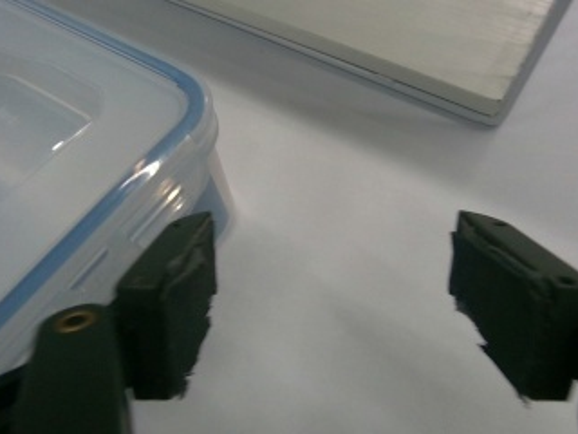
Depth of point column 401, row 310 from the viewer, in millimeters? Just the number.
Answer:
148
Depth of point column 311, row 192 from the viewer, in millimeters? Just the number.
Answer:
176
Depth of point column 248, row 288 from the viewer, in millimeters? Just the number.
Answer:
157
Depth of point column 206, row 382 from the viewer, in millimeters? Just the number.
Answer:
142
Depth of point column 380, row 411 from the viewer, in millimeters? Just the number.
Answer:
132
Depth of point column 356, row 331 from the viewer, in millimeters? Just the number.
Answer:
146
